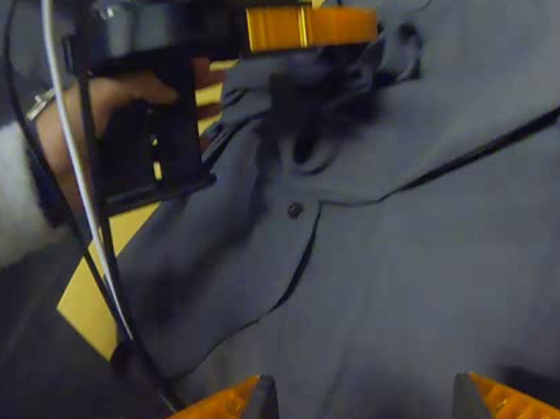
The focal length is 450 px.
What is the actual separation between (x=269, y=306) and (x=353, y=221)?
10.3 centimetres

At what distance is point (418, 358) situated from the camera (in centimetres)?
23.1

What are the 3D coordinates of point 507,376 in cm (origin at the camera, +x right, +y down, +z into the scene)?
(11.2, 9.9, 18.6)

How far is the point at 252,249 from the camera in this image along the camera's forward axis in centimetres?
39.2

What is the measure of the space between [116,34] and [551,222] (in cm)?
27.1

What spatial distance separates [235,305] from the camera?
1.228 ft

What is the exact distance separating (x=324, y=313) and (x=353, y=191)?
110mm

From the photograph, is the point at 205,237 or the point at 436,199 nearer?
the point at 436,199

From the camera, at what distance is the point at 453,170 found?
0.956ft

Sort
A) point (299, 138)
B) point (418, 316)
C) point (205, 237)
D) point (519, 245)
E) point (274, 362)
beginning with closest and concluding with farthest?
point (519, 245) → point (418, 316) → point (274, 362) → point (299, 138) → point (205, 237)

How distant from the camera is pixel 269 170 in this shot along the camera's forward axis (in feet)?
1.35

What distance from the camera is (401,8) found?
500mm

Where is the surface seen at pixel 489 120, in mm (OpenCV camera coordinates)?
(136, -67, 256)

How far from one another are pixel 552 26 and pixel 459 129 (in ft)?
0.40

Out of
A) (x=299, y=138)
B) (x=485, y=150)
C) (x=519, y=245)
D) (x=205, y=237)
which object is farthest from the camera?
(x=205, y=237)

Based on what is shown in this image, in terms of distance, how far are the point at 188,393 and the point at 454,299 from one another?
10.59 inches

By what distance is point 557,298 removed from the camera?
7.38 inches

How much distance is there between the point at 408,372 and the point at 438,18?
1.377 ft

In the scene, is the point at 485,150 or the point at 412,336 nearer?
the point at 412,336

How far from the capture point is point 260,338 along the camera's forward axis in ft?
1.11

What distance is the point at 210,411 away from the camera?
0.405 feet

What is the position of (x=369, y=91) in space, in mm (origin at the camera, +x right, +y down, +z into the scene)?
(76, -117, 363)

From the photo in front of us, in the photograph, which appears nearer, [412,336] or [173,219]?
[412,336]
